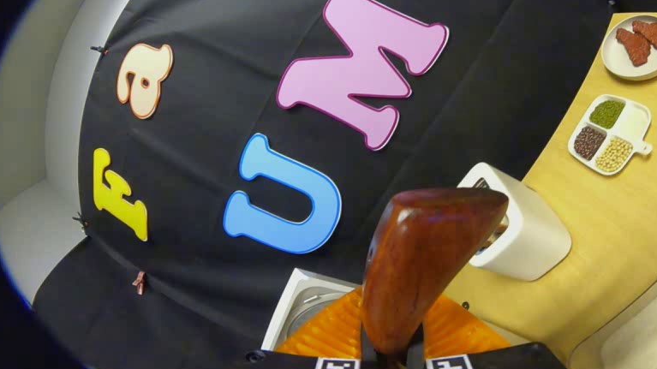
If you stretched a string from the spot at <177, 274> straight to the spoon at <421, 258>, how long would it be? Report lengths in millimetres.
Roughly 1022 millimetres.
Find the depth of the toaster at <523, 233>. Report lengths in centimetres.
Roughly 31.6 centimetres.
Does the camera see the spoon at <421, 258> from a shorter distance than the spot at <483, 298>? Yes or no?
Yes.
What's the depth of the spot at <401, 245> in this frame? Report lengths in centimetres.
Roughly 6.8 centimetres.
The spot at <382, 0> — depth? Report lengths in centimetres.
Roughly 48.9 centimetres.
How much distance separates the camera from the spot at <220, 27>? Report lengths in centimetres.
Roughly 57.2 centimetres.
